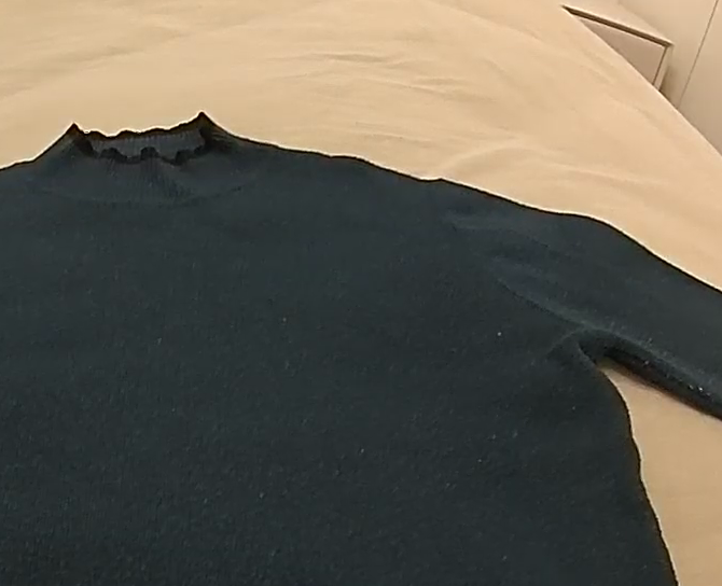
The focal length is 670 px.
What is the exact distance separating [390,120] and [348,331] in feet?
0.953

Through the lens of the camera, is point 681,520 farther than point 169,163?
No

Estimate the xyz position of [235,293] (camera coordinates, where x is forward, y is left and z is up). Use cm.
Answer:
(32.5, 6.2, 0.0)

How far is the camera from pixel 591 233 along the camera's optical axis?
0.441 m

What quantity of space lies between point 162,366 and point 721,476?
28.4cm

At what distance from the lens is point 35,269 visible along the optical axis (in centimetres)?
31.8

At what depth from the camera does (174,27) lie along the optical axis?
0.718 metres

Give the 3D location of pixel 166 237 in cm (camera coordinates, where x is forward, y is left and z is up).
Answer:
(35.6, 10.5, 3.3)

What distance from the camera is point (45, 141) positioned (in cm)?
46.3

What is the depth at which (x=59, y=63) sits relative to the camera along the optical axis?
61.1 cm

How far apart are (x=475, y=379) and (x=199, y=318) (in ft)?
0.437

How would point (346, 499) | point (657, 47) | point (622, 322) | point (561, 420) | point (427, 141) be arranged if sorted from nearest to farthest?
point (346, 499) → point (561, 420) → point (622, 322) → point (427, 141) → point (657, 47)

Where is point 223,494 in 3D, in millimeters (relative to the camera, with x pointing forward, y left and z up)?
(237, 51, -76)

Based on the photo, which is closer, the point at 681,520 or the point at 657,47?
the point at 681,520

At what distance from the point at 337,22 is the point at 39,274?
0.583 metres

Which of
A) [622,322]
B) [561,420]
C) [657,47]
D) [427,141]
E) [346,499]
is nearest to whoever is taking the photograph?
[346,499]

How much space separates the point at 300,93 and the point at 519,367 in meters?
0.356

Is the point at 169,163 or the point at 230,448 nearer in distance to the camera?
the point at 230,448

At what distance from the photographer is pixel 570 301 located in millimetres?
381

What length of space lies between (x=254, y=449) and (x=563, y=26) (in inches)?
37.03

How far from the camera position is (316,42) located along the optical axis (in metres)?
0.703

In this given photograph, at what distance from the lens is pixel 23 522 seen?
0.680 ft

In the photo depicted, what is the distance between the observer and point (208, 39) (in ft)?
2.234
